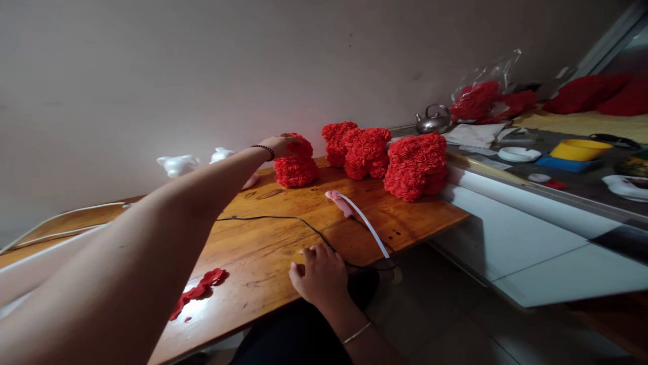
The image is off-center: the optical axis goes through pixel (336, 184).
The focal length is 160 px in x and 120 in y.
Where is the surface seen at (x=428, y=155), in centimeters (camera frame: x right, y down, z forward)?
(22.9, -9.5, 39.6)

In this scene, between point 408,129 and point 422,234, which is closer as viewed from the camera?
point 422,234

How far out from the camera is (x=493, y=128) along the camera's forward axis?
593 millimetres

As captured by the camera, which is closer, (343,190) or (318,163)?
(343,190)

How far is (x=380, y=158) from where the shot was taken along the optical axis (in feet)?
1.878

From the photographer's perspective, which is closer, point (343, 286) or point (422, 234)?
point (343, 286)

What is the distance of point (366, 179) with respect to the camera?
62.7 centimetres

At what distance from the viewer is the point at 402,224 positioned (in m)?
0.426

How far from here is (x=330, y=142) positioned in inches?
25.77

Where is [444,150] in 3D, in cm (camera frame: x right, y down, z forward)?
(27.6, -11.6, 40.9)

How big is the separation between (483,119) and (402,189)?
0.769 meters

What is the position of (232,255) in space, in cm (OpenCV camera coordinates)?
(-24.6, 22.5, 38.0)

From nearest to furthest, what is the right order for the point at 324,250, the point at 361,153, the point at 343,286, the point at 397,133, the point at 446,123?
the point at 343,286 → the point at 324,250 → the point at 361,153 → the point at 446,123 → the point at 397,133

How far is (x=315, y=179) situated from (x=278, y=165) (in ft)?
0.535

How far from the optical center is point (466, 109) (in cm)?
76.7

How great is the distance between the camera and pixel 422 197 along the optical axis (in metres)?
0.518

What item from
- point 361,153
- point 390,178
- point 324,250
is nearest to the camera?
point 324,250

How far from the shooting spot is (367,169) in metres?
0.603

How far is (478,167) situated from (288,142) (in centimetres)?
52.3

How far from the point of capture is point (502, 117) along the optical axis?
0.784 metres

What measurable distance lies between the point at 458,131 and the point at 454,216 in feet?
1.612

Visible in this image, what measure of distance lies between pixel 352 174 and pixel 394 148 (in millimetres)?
225

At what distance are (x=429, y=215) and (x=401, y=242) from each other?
0.144 m
